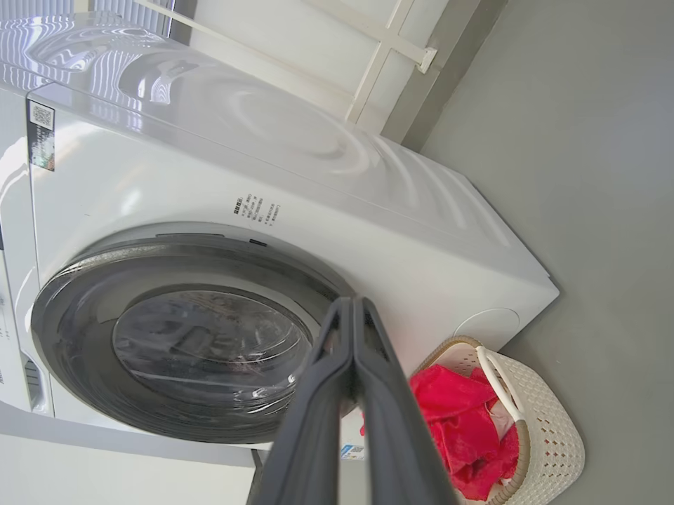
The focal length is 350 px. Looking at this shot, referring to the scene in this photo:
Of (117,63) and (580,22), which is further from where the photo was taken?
(580,22)

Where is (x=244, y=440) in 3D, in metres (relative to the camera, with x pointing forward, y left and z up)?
(0.597, 0.169, -0.341)

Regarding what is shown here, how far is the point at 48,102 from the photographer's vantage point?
335 millimetres

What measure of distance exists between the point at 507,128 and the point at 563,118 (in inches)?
6.15

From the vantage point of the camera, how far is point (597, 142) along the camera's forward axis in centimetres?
56.0

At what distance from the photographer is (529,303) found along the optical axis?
525 mm

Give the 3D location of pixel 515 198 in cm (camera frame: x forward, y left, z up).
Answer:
(69.7, -35.8, 10.9)

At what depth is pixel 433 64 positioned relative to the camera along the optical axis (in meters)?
1.11

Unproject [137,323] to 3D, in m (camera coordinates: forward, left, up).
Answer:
(0.490, 0.290, -0.103)

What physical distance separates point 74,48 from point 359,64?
956mm

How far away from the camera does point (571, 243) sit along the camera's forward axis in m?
0.55

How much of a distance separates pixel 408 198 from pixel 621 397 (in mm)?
396

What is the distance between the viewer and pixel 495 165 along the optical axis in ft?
2.59

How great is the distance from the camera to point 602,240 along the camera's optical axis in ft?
1.65

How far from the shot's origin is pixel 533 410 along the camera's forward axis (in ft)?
1.33

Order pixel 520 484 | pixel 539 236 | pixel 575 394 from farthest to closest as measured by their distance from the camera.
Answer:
1. pixel 539 236
2. pixel 575 394
3. pixel 520 484

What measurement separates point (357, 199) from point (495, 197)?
1.419 feet

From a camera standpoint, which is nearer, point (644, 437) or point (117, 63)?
point (644, 437)

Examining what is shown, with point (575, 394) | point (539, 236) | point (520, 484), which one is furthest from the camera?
point (539, 236)

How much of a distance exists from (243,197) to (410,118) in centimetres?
92.3

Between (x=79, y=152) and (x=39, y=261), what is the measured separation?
16.3cm

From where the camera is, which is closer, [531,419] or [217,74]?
[531,419]

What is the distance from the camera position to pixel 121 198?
1.231 feet
